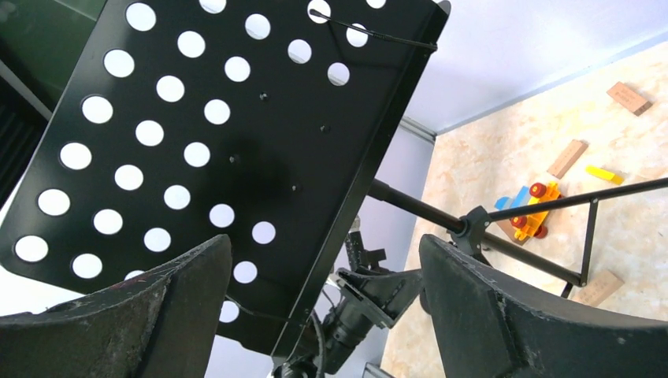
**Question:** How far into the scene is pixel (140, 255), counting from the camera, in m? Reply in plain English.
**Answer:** Seen from the camera, pixel (140, 255) lies at a depth of 0.302 m.

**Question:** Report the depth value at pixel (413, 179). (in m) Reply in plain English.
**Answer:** The distance from the camera to pixel (413, 179) is 1.098 m.

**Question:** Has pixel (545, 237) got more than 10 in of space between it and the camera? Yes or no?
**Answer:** yes

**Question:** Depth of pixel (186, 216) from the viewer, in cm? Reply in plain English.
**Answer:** The estimated depth of pixel (186, 216) from the camera is 30.8 cm.

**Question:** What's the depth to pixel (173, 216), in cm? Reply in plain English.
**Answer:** From where the picture was taken, pixel (173, 216) is about 30.5 cm away.

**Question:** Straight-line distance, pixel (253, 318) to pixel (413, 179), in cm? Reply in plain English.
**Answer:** Straight-line distance, pixel (253, 318) to pixel (413, 179): 85.0 cm.

